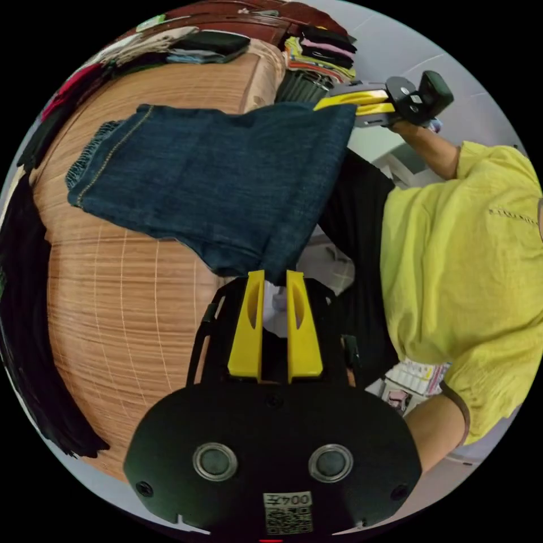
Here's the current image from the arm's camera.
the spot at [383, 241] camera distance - 33.9cm
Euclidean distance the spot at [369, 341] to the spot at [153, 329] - 52.8cm
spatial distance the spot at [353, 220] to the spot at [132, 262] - 55.0cm
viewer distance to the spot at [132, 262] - 26.3cm
